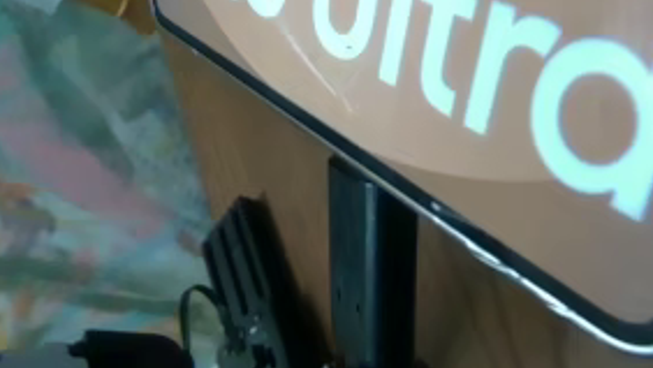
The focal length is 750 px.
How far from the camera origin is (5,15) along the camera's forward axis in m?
0.827

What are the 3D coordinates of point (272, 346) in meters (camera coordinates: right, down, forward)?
(-0.035, 0.106, 0.503)

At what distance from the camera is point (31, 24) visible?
84.3 centimetres

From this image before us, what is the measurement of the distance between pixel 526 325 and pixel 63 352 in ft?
0.770

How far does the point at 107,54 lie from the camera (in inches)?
35.35

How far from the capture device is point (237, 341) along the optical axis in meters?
0.528

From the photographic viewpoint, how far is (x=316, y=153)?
0.570 metres

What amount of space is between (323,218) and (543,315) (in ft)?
0.647

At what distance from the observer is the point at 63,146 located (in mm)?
971

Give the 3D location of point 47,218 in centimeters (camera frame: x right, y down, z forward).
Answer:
(-38.2, 4.7, 104.7)

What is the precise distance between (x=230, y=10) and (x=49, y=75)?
881mm

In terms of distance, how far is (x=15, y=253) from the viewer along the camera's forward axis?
107.4cm

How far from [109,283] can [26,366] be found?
2.719 ft

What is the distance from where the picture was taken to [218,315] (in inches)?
21.64

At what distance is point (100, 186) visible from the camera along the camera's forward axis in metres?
1.035

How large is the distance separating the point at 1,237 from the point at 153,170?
228 millimetres

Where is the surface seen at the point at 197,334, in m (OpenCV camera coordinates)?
(-0.088, 0.103, 0.528)
